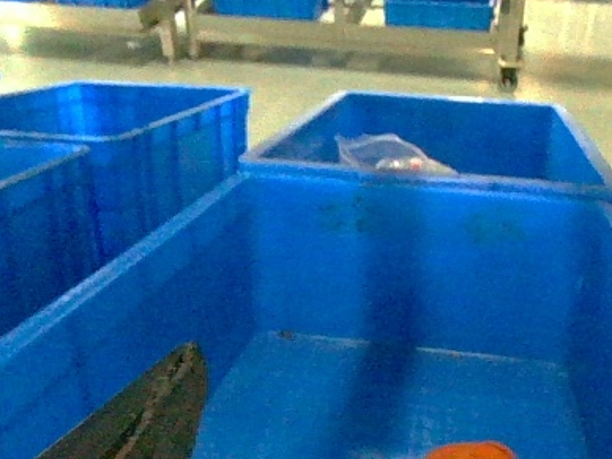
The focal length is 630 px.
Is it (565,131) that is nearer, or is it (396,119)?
(565,131)

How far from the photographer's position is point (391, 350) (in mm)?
573

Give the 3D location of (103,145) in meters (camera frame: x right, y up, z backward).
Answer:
(-0.201, 0.083, -0.664)

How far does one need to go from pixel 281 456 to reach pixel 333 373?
10.9cm

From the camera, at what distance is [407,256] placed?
0.563 metres

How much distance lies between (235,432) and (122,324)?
0.523ft

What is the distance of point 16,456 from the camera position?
285 millimetres

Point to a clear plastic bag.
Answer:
[388, 152]

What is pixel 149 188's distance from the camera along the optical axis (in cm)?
75.8

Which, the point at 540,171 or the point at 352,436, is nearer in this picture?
the point at 352,436

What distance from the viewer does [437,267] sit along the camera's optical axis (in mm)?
559

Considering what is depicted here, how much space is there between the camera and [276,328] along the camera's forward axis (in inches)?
23.65

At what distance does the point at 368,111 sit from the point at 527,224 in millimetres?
516

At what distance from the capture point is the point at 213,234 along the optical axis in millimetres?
491

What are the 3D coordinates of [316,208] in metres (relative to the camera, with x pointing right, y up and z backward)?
(0.010, 0.017, -0.567)

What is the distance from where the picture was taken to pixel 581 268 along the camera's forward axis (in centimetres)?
51.7

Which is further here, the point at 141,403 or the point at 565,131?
the point at 565,131

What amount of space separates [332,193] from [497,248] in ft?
0.504
